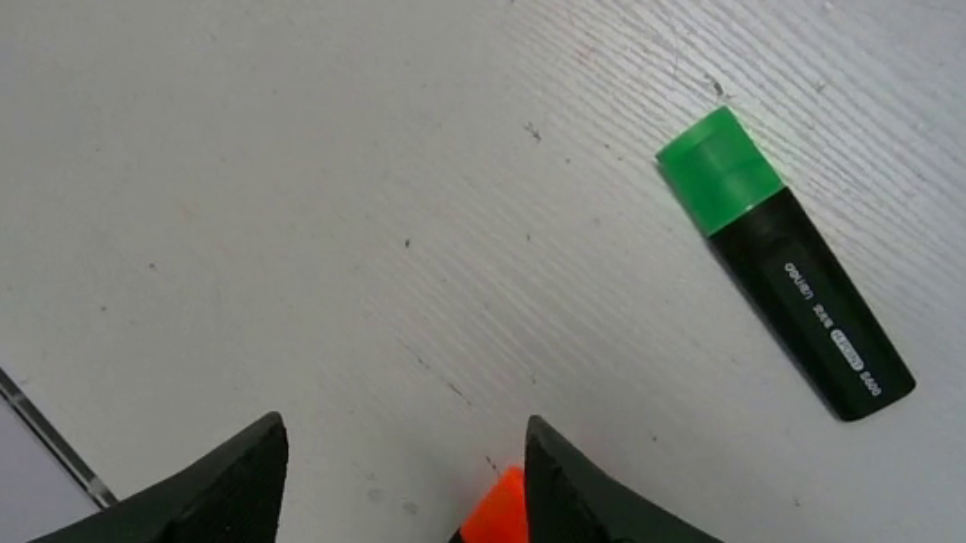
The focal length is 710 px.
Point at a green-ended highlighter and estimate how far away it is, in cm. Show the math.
Location: (723, 179)
Edge pixels: (690, 130), (881, 408)
Apparent size = √((881 - 690)² + (408 - 130)²) = 337 px
Actual size ≈ 10.4 cm
Distance from the camera = focal length × actual size / apparent size = 710 × 10.4 / 337 = 21.9 cm
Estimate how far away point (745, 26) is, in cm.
22.7
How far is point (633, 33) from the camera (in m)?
0.239
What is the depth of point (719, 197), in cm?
22.0
